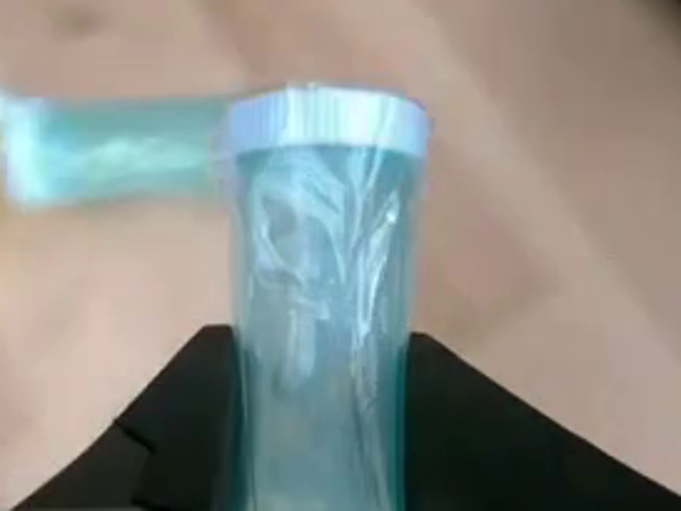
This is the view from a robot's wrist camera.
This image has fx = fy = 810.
<question>Point [540, 255] and point [313, 484]: which is further from the camera?</question>
<answer>Point [540, 255].</answer>
<question>Answer this for the image: point [68, 6] closer to the camera than the pale teal medicine bottle at pixel [320, 400]?</question>
<answer>Nope.</answer>
<question>So how far away from us is point [38, 395] in this picture, in centimeters?</question>
<answer>20.7 cm.</answer>
<question>is point [3, 499] closer than 28 cm to the camera</question>
<answer>Yep.</answer>
<question>What's the camera's distance to point [290, 78], in centimeters?</question>
<answer>20.9 cm.</answer>
